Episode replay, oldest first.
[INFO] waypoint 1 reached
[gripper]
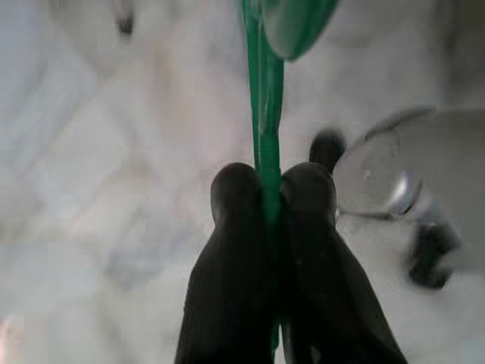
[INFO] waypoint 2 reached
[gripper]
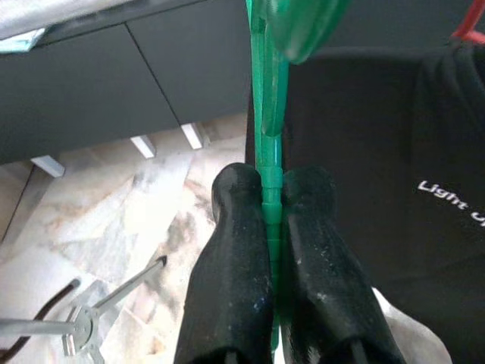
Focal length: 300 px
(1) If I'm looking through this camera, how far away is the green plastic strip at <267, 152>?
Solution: approximately 3.5 inches
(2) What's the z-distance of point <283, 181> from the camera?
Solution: approximately 3.6 inches
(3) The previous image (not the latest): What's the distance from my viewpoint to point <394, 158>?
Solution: approximately 8.3 inches
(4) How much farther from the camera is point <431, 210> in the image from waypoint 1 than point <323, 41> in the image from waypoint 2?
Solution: 5.7 inches
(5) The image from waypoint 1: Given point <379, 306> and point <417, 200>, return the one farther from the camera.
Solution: point <417, 200>
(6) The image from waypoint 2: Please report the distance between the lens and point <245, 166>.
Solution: approximately 3.6 inches
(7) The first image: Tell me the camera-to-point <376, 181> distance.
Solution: approximately 9.0 inches
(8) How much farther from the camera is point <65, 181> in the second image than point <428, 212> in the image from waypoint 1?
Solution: 29.4 inches
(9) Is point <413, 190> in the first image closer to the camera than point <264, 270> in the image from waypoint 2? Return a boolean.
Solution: false
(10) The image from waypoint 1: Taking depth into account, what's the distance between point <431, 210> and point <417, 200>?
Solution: approximately 0.5 inches
